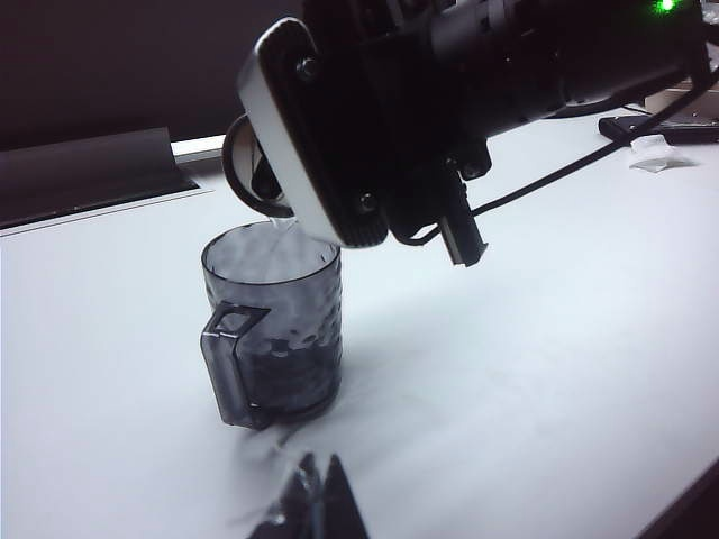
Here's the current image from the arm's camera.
Depth-wise, which is further back, the spot at <479, 135> or the spot at <503, 401>?
Answer: the spot at <503, 401>
Depth-wise, which is further back, the spot at <684, 283> or the spot at <467, 250>?
Answer: the spot at <684, 283>
Depth-wise, which is further back, the spot at <545, 492> or the spot at <438, 279>?
Answer: the spot at <438, 279>
At what distance from the camera does the spot at <700, 124> appear?
Answer: 79.2 centimetres
